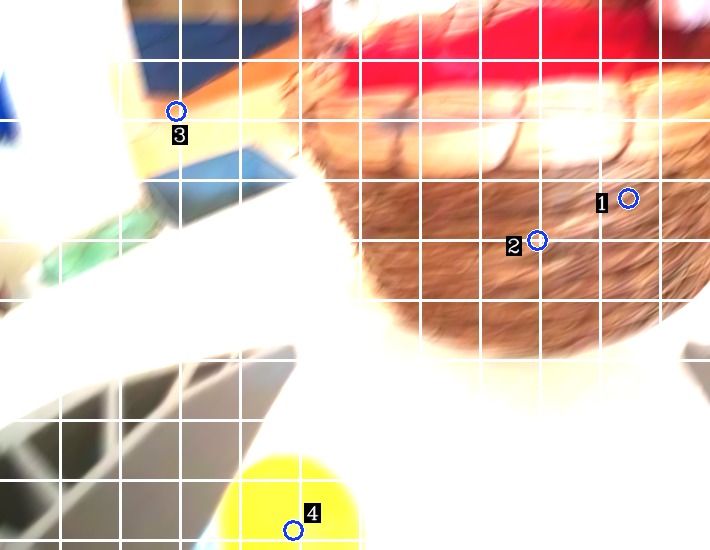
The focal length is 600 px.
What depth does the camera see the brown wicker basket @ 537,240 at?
approx. 8.4 inches
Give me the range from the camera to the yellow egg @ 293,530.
approx. 6.6 inches
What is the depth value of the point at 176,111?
approx. 120.3 inches
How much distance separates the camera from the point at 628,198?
approx. 7.8 inches
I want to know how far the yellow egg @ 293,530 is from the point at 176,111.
approx. 123.9 inches
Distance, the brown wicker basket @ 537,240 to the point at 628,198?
approx. 1.4 inches
